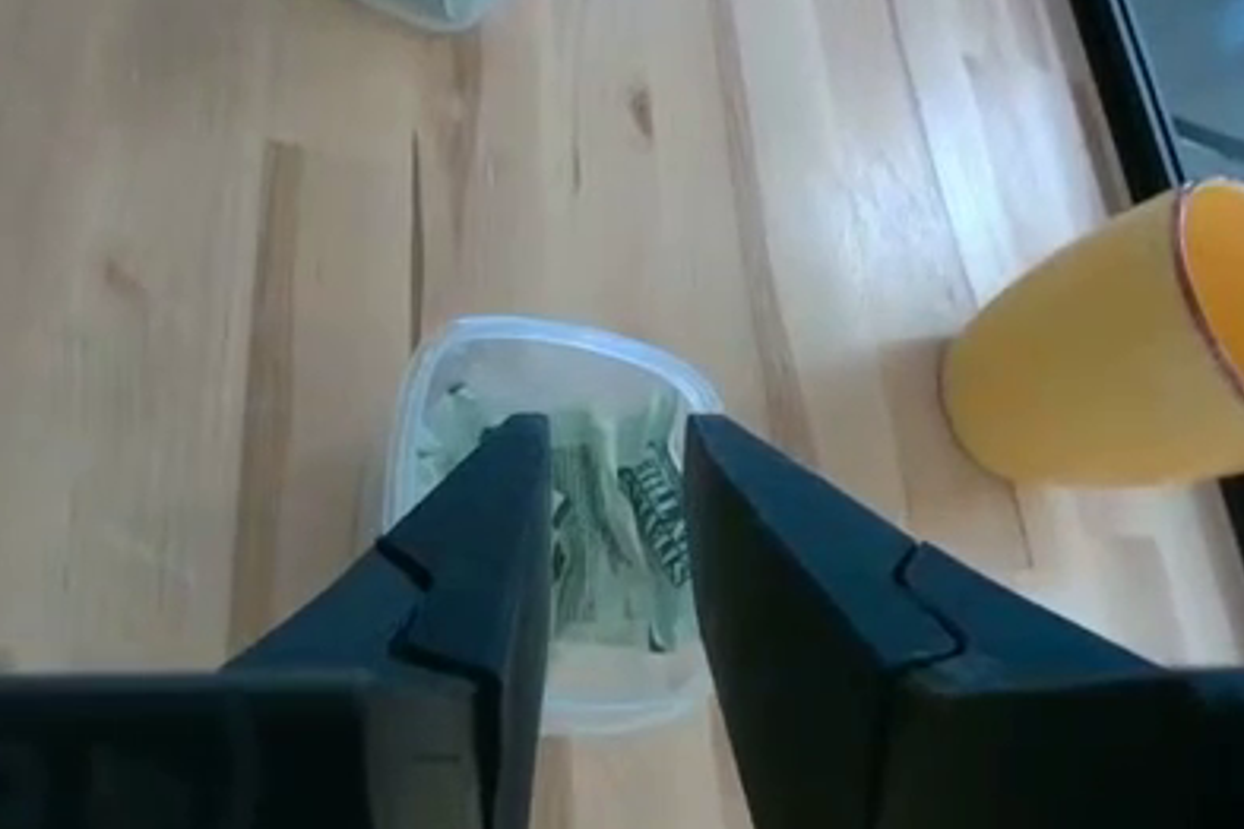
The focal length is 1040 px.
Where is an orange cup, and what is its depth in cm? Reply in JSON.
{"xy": [1156, 365], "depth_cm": 29.2}
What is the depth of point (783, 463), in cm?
9.5
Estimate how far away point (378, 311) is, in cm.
28.3
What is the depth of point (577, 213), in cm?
32.9
